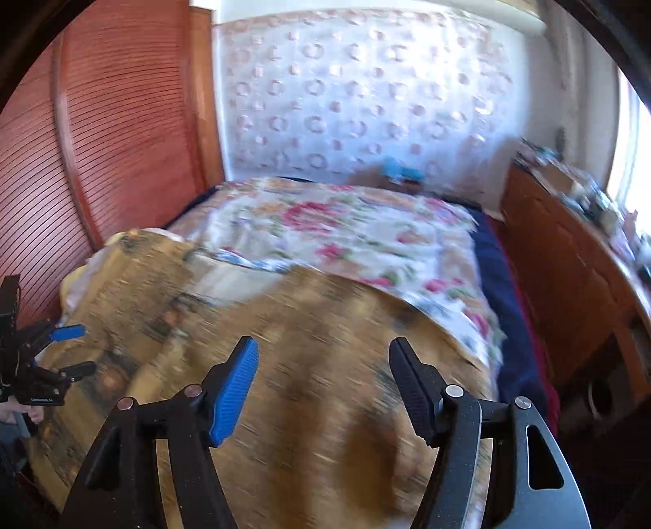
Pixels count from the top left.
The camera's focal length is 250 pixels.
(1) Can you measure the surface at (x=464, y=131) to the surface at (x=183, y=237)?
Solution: 1.796 meters.
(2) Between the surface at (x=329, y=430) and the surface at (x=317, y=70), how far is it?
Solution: 1.978 meters.
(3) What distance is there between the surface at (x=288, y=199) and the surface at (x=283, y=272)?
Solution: 0.904 meters.
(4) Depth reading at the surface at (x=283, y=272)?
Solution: 0.319 meters.
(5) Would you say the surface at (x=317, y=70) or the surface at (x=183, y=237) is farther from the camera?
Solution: The surface at (x=317, y=70).
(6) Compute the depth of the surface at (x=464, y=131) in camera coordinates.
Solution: 1.350 meters.
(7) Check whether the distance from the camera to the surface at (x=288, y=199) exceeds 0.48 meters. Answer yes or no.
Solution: Yes.
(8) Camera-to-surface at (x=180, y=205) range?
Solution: 1.059 meters.
